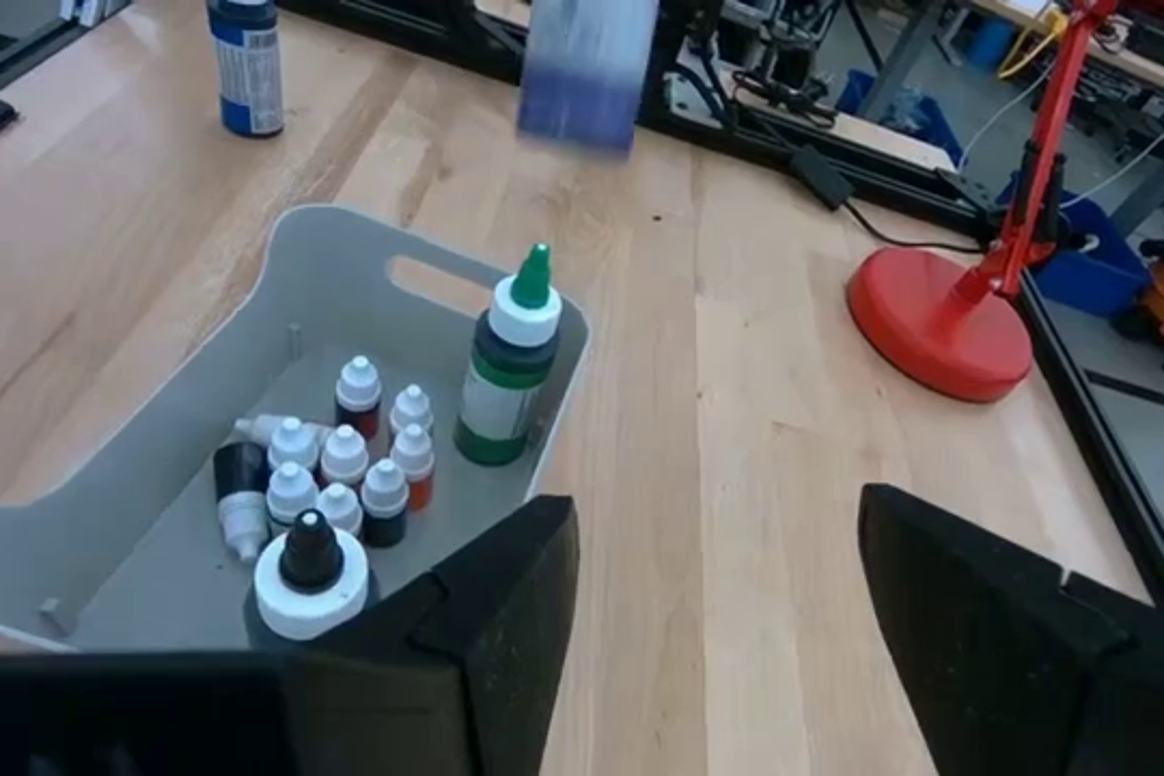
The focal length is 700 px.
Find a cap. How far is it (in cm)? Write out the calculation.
Pixel: (356, 386)
Edge pixels: (358, 356), (358, 410)
Size in the image = 410 - 356 = 54 px
Real size: about 2.3 cm
Distance = focal length * real size / size in the image = 700 * 2.3 / 54 = 29.8 cm
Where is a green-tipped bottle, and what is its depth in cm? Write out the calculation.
Pixel: (518, 324)
Edge pixels: (472, 345), (552, 362)
Size in the image = sqrt((552 - 472)^2 + (362 - 345)^2) = 82 px
Real size: about 3.4 cm
Distance = focal length * real size / size in the image = 700 * 3.4 / 82 = 29.0 cm
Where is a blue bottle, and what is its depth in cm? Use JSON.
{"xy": [255, 74], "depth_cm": 39.9}
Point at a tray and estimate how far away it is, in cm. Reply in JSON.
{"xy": [102, 572], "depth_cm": 23.9}
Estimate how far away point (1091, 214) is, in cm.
269.4
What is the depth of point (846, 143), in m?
0.68
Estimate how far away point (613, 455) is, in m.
0.36
